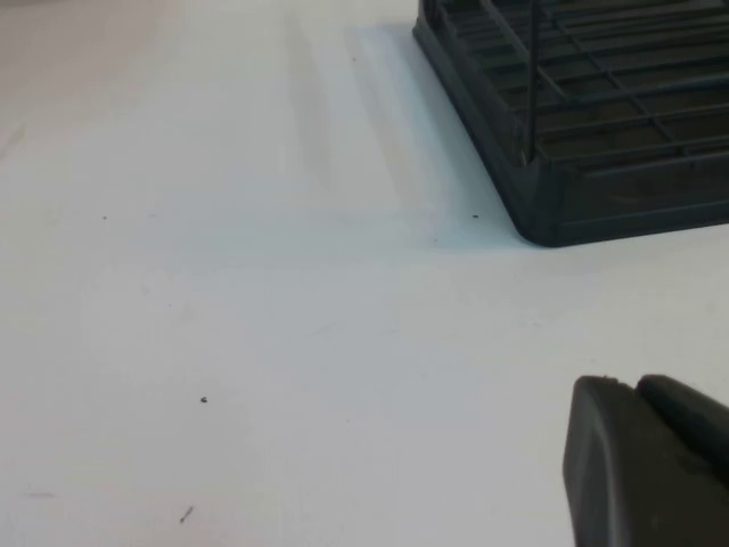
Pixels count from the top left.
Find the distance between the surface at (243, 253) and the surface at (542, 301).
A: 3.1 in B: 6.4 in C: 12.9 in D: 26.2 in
B
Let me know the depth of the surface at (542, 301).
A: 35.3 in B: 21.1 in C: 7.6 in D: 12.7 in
D
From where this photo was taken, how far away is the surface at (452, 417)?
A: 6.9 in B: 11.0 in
B
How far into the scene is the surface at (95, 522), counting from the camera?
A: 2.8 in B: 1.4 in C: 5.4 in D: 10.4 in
D
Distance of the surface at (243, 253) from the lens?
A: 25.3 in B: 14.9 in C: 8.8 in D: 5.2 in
B
